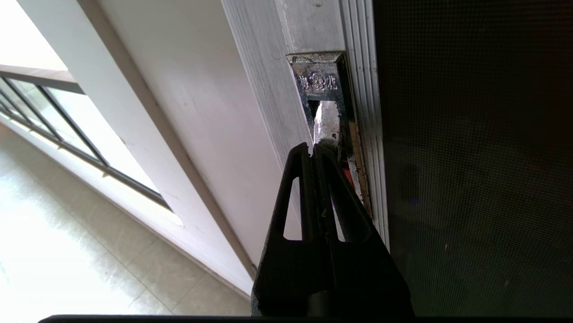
distance camera point (88, 34)
In m, please. Tell me briefly.
=> The depth is 0.69 metres.
distance camera point (74, 239)
In m, please. Tell me briefly.
=> The depth is 2.45 metres.
distance camera point (220, 301)
In m, please. Tell me briefly.
=> The depth is 1.65 metres.
distance camera point (23, 194)
In m, please. Tell me briefly.
=> The depth is 3.35 metres.
distance camera point (226, 264)
In m, please. Tell me briefly.
=> The depth is 1.39 metres.
distance camera point (82, 154)
In m, please. Tell me briefly.
=> The depth is 2.37 metres.
Length of the straight line joining point (226, 264) and point (82, 154)? In m, please. Tell me briefly.
=> About 1.79 metres, straight-line.
